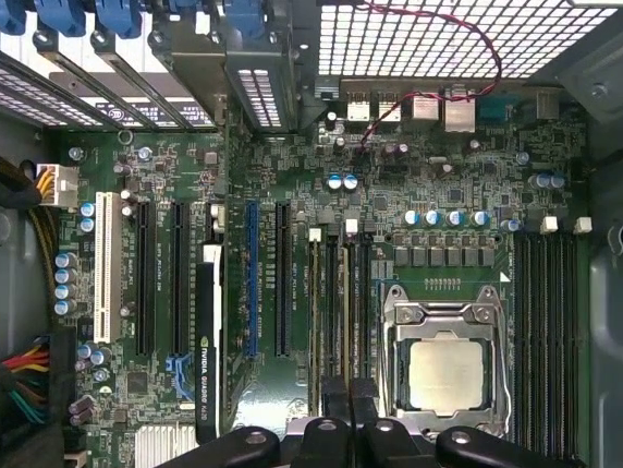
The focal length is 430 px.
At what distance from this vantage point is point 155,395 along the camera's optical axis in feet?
0.846

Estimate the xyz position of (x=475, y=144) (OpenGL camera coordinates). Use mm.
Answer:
(96, 52, -250)

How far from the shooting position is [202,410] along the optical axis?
0.189 meters

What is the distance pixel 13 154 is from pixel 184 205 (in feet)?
0.299

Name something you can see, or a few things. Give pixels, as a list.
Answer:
- stick (346,312)

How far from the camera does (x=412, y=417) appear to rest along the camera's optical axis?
251 mm

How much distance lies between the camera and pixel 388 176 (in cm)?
26.0

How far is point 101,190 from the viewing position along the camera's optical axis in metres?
0.260

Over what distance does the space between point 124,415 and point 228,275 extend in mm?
133

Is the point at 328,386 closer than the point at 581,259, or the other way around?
the point at 328,386

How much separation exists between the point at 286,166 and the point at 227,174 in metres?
0.078

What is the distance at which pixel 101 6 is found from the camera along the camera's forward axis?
0.454 ft

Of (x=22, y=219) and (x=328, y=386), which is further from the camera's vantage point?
(x=22, y=219)

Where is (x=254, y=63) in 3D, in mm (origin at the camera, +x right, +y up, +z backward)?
(-21, 63, -159)

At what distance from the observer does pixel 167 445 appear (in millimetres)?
249

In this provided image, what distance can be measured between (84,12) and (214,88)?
5.4 centimetres

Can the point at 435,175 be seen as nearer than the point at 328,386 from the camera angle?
No

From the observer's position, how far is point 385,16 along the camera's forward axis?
162mm
